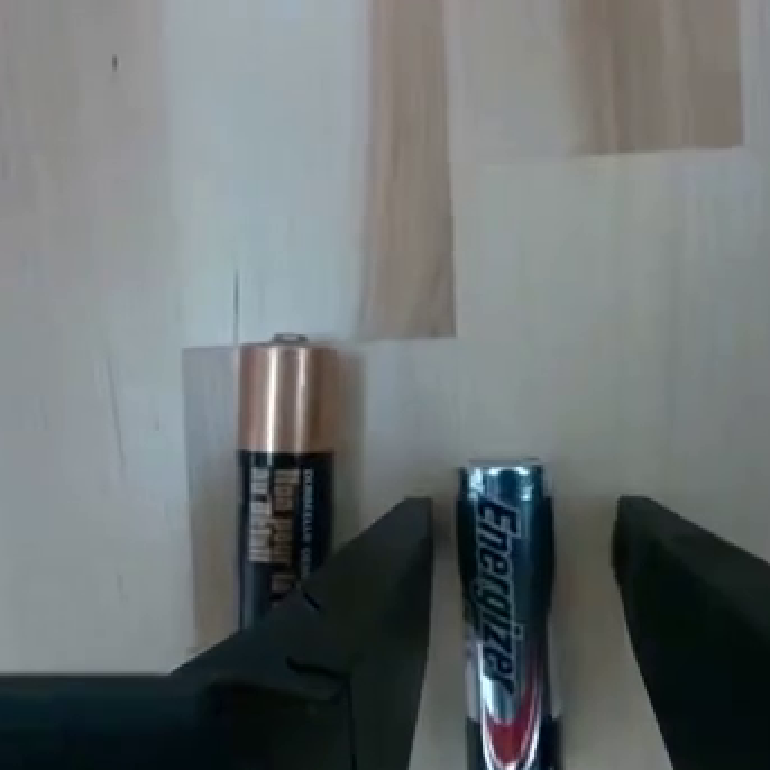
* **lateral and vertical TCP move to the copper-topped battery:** 3.1 cm to the left, 2.9 cm up
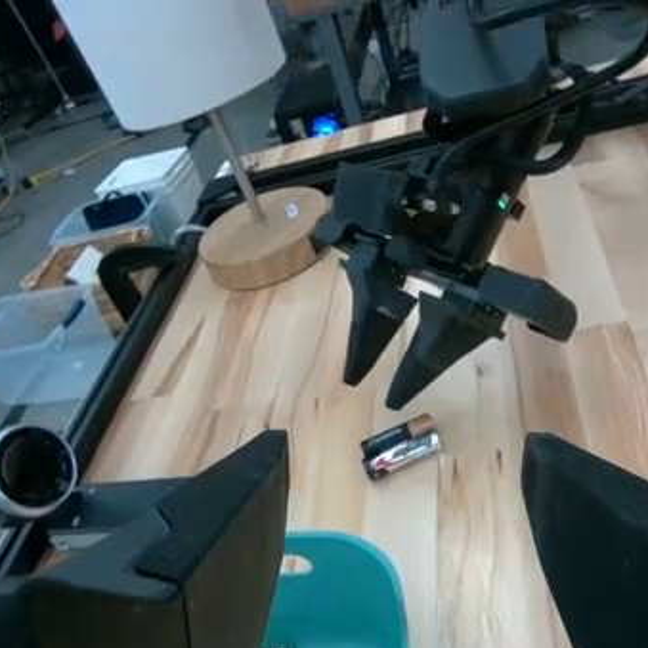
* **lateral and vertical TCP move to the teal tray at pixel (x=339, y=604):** 1.7 cm to the left, 15.3 cm down
